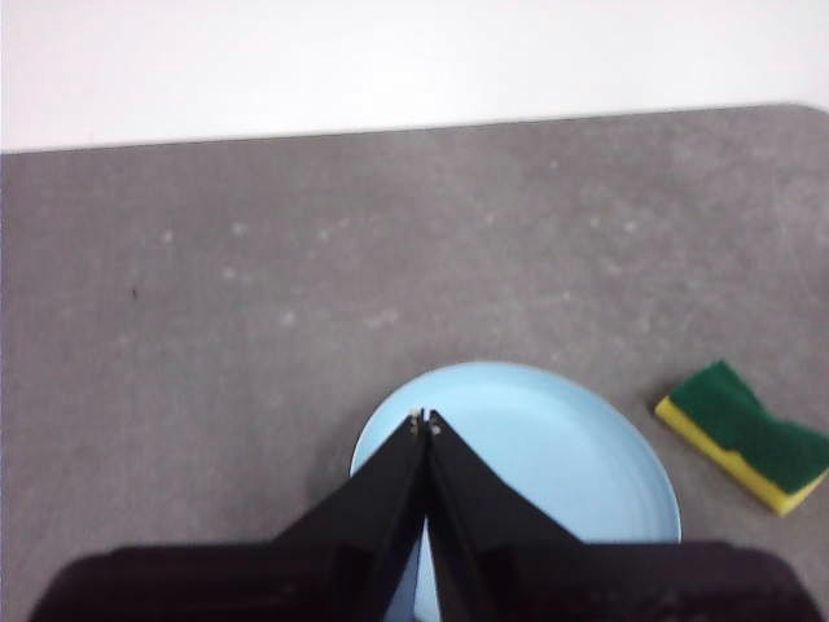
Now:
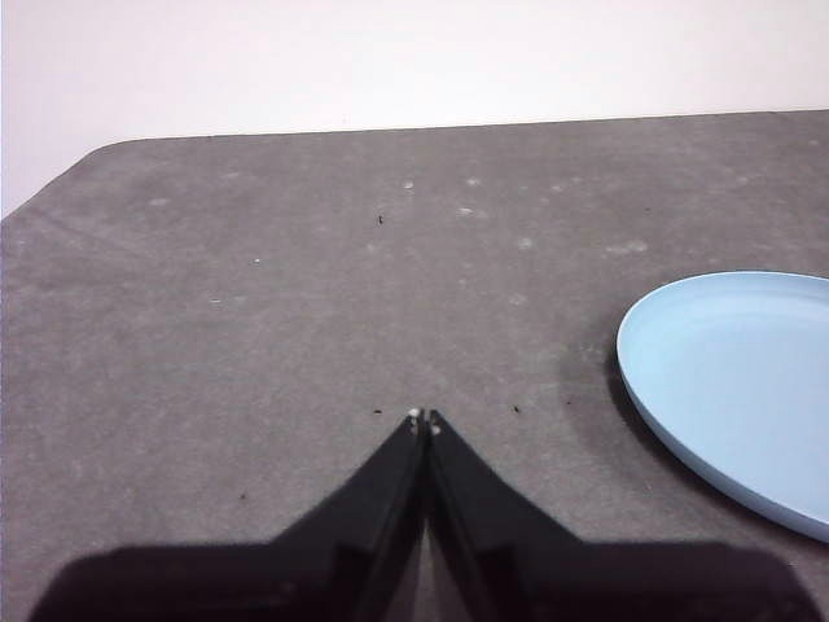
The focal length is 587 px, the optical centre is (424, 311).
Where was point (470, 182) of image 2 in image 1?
[236, 229]
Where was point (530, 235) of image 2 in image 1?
[293, 306]
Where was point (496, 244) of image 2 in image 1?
[259, 322]
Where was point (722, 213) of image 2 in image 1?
[466, 264]
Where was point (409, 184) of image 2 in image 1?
[169, 235]
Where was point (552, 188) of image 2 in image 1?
[319, 236]
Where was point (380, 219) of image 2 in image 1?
[134, 293]
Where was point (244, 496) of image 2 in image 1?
out of view
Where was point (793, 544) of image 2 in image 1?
out of view
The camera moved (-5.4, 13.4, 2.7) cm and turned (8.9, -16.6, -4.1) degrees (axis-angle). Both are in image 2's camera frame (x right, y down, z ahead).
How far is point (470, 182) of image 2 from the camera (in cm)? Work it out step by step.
Same point in image 1: (236, 229)
Lens distortion: small
With the camera's turn undone = (236, 229) rotated by (-8.9, 16.6, 4.1) degrees = (416, 316)
Shift in y = 316 - 182 = 134 px
Pixels from centre = 316 - 311 = 5 px
Depth = (focal length × move down - pixels from centre × move ahead) / shift = (587 × 13.4 - 5 × 2.7) / 134 = (7865.8 - 13.5) / 134 = 7852.3 / 134 = 58.6 cm
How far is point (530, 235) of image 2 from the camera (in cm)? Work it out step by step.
Same point in image 1: (293, 306)
Lens distortion: small
With the camera's turn undone = (293, 306) rotated by (-8.9, 16.6, 4.1) degrees = (462, 394)
Shift in y = 394 - 235 = 159 px
Pixels from centre = 394 - 311 = 83 px
Depth = (focal length × move down - pixels from centre × move ahead) / shift = (587 × 13.4 - 83 × 2.7) / 159 = (7865.8 - 224.1) / 159 = 7641.7 / 159 = 48.1 cm
